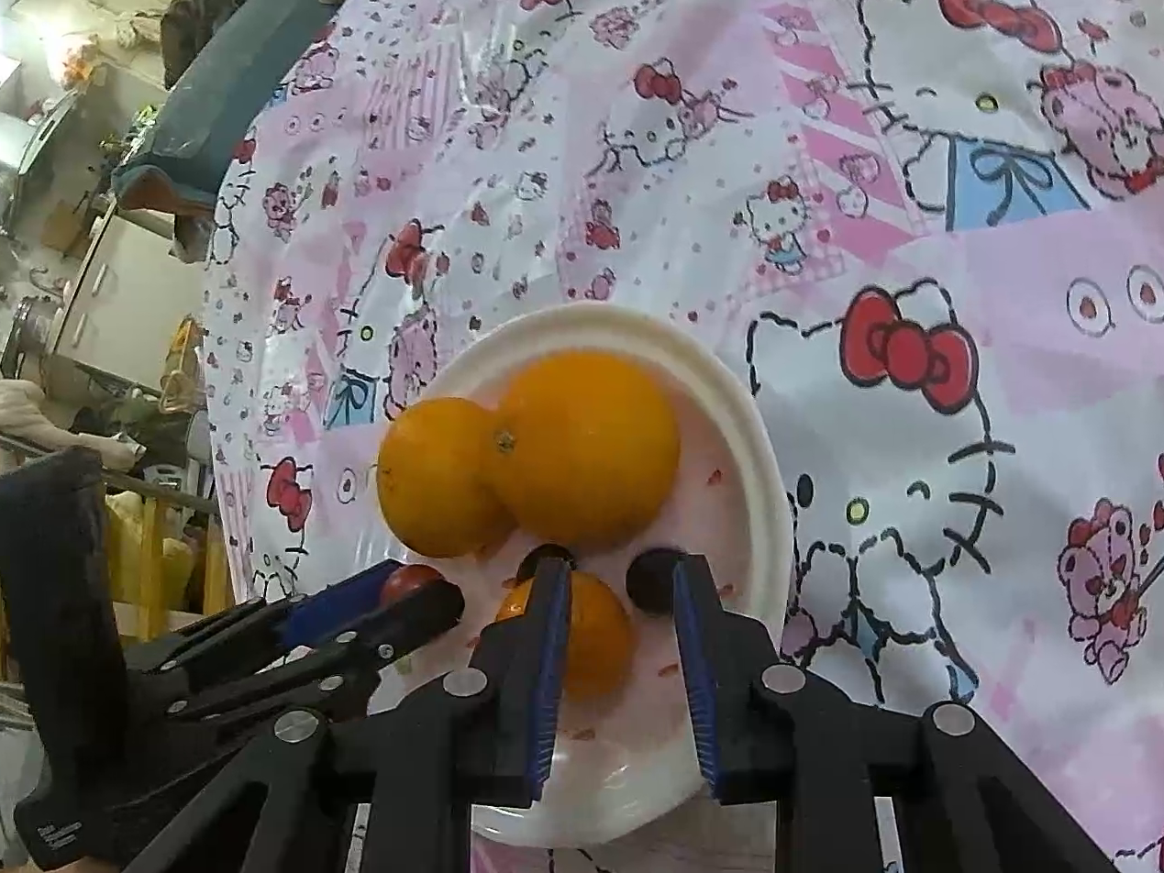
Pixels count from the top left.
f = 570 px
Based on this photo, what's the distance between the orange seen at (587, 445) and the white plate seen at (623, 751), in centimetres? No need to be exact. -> I get 10 centimetres.
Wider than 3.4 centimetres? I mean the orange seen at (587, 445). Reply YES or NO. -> YES.
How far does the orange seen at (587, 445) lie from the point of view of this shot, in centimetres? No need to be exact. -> Looks like 16 centimetres.
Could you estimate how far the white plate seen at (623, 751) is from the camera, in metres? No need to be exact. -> Somewhere near 0.16 metres.
